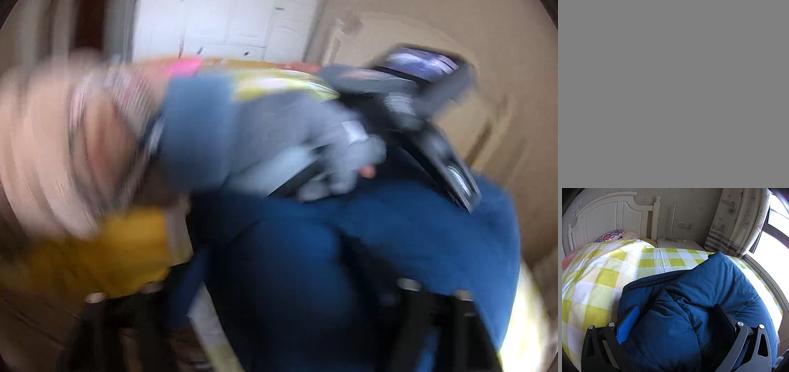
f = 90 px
What's the depth of the folded blue jacket located at [710, 290] in this frame?
(A) 11.2 centimeters (B) 21.1 centimeters
=> A
What's the depth of the surface at [708, 269] in this frame?
(A) 55.8 centimeters (B) 12.7 centimeters (C) 26.7 centimeters (D) 6.1 centimeters
=> B
What's the depth of the checked bed located at [604, 276] in this frame?
(A) 8.8 centimeters (B) 16.1 centimeters
=> B
What's the depth of the surface at [710, 242] in this frame?
(A) 87.5 centimeters (B) 155.4 centimeters
=> A
What's the depth of the surface at [741, 235] in this frame?
(A) 134.7 centimeters (B) 52.0 centimeters (C) 216.6 centimeters (D) 83.7 centimeters
=> B
What's the depth of the surface at [603, 279] in this frame?
(A) 24.2 centimeters (B) 9.7 centimeters (C) 38.3 centimeters (D) 15.3 centimeters
=> D
Please tell me the depth of the surface at [708, 273] as seen from the camera.
(A) 12.3 centimeters (B) 18.6 centimeters
=> A
Straight-line distance, the surface at [710, 242] to the checked bed located at [604, 276]?
(A) 101.5 centimeters (B) 179.1 centimeters
=> A
